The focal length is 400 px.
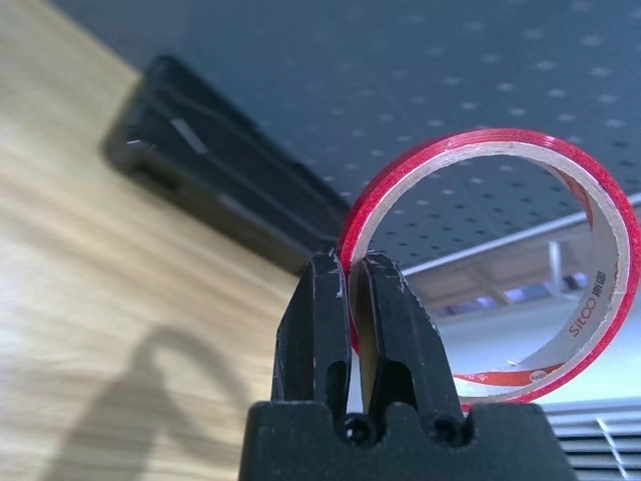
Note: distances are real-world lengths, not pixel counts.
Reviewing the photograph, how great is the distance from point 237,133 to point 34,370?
0.180 m

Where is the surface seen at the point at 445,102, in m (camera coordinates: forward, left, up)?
(0.270, -0.089, 0.092)

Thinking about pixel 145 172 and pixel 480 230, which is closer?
pixel 145 172

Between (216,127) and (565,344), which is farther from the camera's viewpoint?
(216,127)

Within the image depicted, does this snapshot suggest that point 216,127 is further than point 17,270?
Yes

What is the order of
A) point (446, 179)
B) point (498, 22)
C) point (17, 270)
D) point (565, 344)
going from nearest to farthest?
1. point (565, 344)
2. point (17, 270)
3. point (498, 22)
4. point (446, 179)

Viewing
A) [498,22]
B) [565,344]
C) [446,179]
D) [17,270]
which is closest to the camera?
[565,344]

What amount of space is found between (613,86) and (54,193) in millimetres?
340

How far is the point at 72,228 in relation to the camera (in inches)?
8.05

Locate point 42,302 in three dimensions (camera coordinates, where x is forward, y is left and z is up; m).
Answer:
(0.182, 0.125, -0.030)

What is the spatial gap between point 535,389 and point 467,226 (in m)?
0.263

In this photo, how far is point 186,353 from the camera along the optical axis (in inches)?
8.97

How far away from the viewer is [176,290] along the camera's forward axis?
9.39 inches

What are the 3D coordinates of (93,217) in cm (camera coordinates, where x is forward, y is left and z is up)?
(21.5, 12.0, 1.0)

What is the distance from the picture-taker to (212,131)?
0.259m

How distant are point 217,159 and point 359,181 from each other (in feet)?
0.417

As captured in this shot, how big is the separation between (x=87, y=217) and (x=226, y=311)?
100 mm

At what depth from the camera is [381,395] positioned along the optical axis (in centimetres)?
8.3

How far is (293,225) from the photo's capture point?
0.294 metres

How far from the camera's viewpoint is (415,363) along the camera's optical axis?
0.079 m

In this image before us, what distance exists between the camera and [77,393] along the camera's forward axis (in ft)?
0.587

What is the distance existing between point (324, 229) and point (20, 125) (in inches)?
8.01

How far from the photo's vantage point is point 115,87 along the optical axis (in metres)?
0.257
